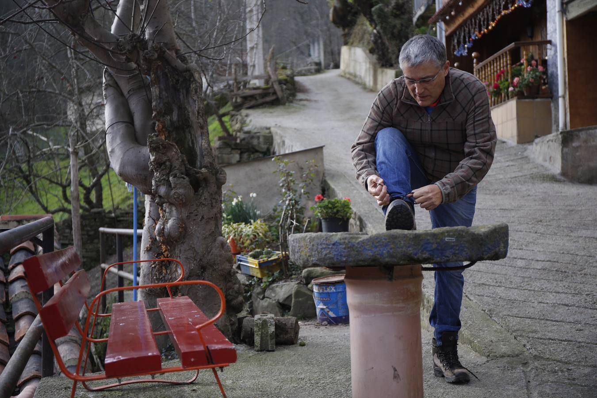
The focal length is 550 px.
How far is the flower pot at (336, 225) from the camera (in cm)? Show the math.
Endpoints: (321, 224), (348, 224)
Physical span ~ 34.3 cm
Span in the image = 348 - 321 = 27 px
Distance = focal length * physical span / span in the image = 550 * 34.3 / 27 = 698.7 cm
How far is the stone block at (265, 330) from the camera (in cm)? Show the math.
Endpoints: (264, 314), (264, 351)
Physical span ~ 25.3 cm
Span in the image = 351 - 314 = 37 px
Distance = focal length * physical span / span in the image = 550 * 25.3 / 37 = 376.1 cm
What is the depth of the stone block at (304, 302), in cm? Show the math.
Endpoints: (301, 284), (301, 319)
Physical span ~ 38.1 cm
Span in the image = 319 - 284 = 35 px
Distance = focal length * physical span / span in the image = 550 * 38.1 / 35 = 598.7 cm
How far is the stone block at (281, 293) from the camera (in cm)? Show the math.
Endpoints: (264, 297), (302, 285)
Physical span ~ 44.0 cm
Span in the image = sqrt((302 - 264)**2 + (297 - 285)**2) = 40 px
Distance = focal length * physical span / span in the image = 550 * 44.0 / 40 = 605.0 cm
